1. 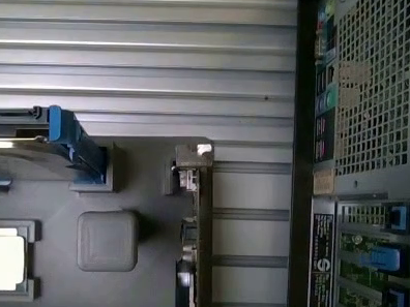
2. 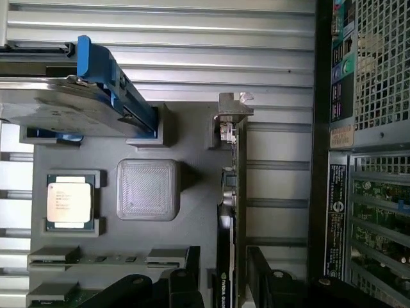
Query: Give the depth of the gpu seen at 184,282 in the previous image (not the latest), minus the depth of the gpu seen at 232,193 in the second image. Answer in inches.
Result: 2.8 inches
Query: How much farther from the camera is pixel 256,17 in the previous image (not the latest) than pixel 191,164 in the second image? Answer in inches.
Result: 4.5 inches
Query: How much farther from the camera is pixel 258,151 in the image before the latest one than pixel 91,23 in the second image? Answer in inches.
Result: 3.4 inches
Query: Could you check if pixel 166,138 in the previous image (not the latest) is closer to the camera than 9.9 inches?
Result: No
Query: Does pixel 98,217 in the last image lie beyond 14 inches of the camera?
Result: No
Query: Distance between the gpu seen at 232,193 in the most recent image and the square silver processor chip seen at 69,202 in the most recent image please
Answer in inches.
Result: Around 6.2 inches
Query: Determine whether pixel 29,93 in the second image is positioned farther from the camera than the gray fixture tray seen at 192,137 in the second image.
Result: No
